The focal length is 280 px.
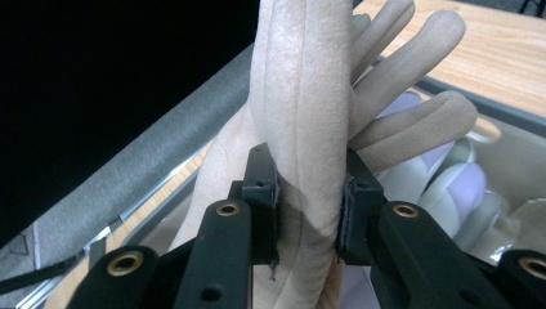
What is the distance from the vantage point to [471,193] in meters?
0.157

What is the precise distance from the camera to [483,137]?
18.6 cm

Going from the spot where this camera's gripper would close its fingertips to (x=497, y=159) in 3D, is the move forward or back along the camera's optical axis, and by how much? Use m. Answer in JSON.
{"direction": "forward", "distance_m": 0.076}

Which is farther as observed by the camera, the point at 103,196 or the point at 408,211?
the point at 103,196

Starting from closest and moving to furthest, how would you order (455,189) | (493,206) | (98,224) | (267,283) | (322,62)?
(322,62), (267,283), (455,189), (493,206), (98,224)

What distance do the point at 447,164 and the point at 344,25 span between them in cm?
14.9

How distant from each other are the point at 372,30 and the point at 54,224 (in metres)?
1.627

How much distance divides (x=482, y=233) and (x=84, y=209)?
1.524 meters

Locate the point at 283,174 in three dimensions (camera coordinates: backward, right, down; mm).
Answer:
(-82, 3, 6)

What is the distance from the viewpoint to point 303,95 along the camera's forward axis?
73mm

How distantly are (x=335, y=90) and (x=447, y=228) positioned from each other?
128 millimetres

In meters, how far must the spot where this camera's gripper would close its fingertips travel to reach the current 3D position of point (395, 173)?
0.089

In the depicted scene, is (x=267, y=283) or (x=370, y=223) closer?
(x=370, y=223)

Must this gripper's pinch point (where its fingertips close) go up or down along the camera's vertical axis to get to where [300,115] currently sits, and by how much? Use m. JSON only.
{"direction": "up", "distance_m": 0.017}

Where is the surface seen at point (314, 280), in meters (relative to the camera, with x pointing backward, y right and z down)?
(-0.087, 0.013, 0.039)

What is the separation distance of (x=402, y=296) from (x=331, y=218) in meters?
0.029

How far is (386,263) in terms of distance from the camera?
62 mm

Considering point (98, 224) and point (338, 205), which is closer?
point (338, 205)

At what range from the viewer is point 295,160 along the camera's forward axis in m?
0.078

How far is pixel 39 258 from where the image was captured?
47.53 inches

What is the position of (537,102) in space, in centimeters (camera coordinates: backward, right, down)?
(-24.1, 23.0, -4.5)

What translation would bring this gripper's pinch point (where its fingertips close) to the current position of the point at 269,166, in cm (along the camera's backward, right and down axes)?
(2.9, -1.0, -0.3)

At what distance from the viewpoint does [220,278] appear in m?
0.049

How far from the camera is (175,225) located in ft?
0.757

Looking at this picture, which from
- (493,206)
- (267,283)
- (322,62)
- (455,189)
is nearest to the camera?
(322,62)

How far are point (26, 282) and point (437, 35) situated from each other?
1.428 metres

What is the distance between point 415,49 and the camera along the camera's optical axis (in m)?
0.101
